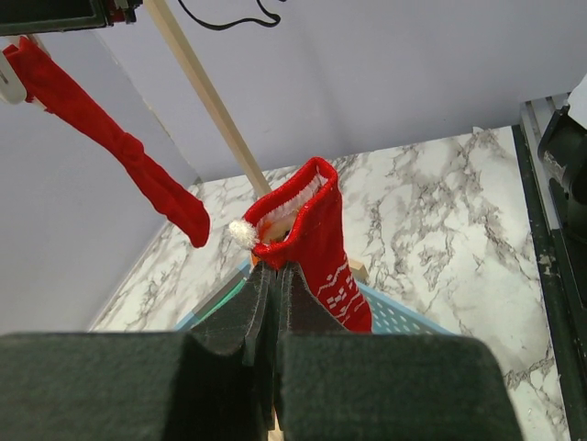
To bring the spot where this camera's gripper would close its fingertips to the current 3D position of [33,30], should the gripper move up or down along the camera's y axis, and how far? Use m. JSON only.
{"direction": "up", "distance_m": 0.121}

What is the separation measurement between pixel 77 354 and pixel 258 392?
5.0cm

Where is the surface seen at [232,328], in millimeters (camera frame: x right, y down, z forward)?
(-14, 23, 80)

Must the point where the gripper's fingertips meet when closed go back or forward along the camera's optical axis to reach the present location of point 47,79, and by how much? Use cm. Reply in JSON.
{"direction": "forward", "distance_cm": 11.7}

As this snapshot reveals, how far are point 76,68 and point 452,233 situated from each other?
29.70 inches

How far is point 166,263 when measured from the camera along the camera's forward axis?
72.2cm

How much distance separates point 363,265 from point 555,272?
0.217 m

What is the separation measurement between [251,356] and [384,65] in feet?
2.184

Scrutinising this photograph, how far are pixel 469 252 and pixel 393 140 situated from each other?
1.141 ft

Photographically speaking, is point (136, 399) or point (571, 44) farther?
point (571, 44)

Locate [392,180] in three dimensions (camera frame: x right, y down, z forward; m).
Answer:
(0.165, -0.077, 0.620)

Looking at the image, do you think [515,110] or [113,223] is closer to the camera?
[515,110]

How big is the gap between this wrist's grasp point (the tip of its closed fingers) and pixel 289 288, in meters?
0.041

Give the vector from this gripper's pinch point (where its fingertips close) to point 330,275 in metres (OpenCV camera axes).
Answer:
(0.025, 0.007, 0.040)

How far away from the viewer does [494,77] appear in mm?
599

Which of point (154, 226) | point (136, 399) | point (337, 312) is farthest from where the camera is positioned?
point (154, 226)

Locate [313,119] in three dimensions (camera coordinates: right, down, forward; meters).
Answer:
(0.035, -0.219, 0.750)

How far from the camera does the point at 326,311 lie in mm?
92

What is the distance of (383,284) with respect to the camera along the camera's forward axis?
0.472 m

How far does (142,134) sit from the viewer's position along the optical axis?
2.726ft

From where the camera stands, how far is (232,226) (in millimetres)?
137

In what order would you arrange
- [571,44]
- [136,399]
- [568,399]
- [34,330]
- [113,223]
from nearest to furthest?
[136,399]
[568,399]
[571,44]
[34,330]
[113,223]

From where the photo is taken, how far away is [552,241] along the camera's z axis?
1.374ft

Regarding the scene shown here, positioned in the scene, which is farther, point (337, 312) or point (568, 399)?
point (568, 399)

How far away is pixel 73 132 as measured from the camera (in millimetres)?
687

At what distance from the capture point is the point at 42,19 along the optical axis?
0.185 meters

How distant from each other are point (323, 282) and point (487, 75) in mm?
589
